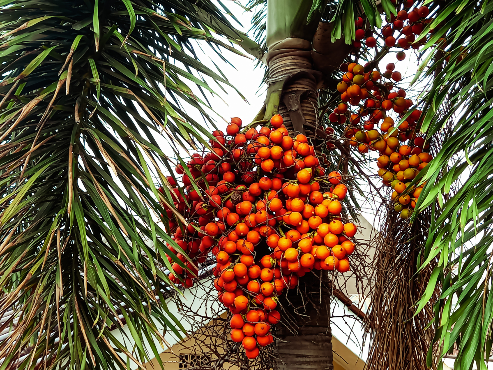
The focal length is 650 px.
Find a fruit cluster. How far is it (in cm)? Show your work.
Location: (259, 221)
Endpoints: (249, 357), (273, 116)
Apparent span = sqrt((273 - 249)**2 + (357 - 116)**2) = 242 px
Physical span ~ 58.0 cm
Depth = focal length * physical span / apparent span = 650 * 58.0 / 242 = 155.8 cm
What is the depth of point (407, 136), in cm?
174.8
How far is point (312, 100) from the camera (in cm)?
185.3
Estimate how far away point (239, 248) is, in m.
1.523
